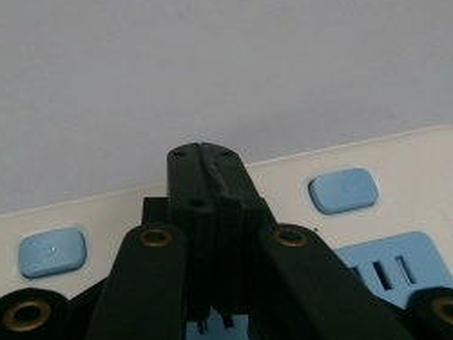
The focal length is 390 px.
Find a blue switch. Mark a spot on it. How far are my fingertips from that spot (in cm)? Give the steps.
Where the fingertips would meet: pixel (205, 201), depth ≈ 11.4 cm
Blue switch: pixel (341, 190), depth ≈ 11.1 cm
Ahead = object depth - fingertip depth = 11.1 - 11.4 = -0.3 cm
Right of the fingertips ≈ 3.8 cm
Down from the fingertips ≈ -0.3 cm
Distance = sqrt(ahead^2 + right^2 + down^2) = sqrt((-0.3)^2 + 3.8^2 + (-0.3)^2) = 3.8 cm
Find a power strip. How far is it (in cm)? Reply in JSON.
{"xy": [421, 194], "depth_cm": 11.1}
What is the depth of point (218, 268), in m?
0.080
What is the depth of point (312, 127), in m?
0.159
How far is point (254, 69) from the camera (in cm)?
17.5
